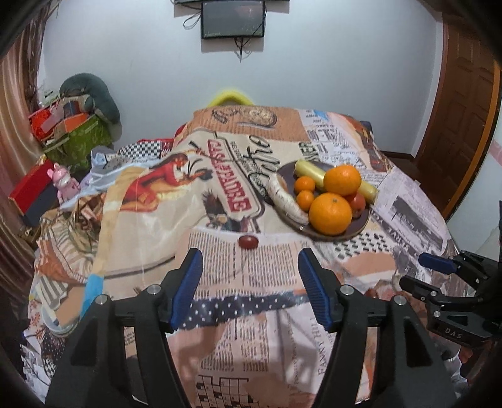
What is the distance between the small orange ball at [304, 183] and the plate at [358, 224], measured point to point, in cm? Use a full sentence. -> As the crow flies, the small orange ball at [304, 183] to the plate at [358, 224] is 12.1 centimeters.
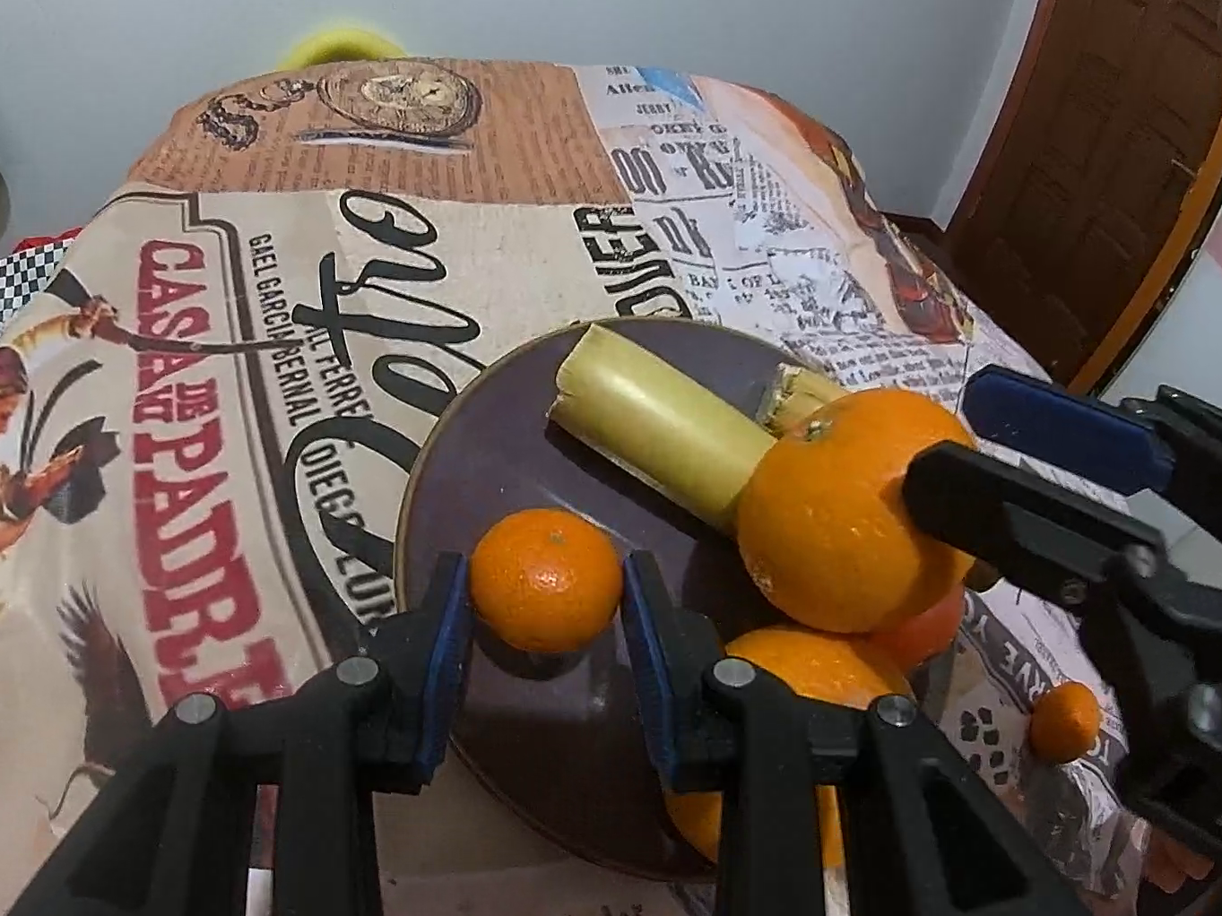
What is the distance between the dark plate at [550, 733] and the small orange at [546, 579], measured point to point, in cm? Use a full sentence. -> As the crow flies, the dark plate at [550, 733] to the small orange at [546, 579] is 5.3 centimeters.
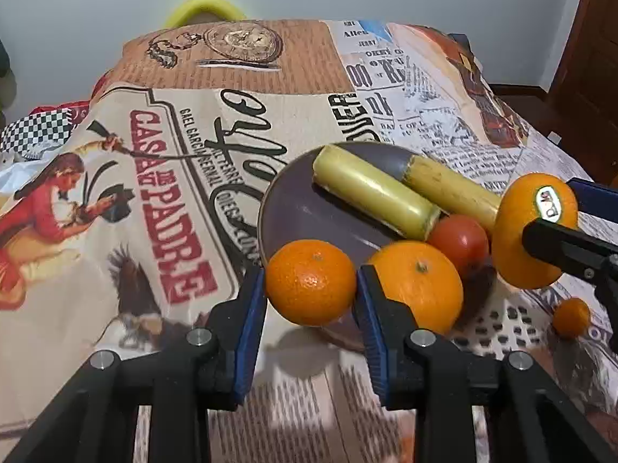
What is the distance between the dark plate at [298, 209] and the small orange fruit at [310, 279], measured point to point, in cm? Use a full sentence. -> As the crow flies, the dark plate at [298, 209] to the small orange fruit at [310, 279] is 15.6 centimeters.
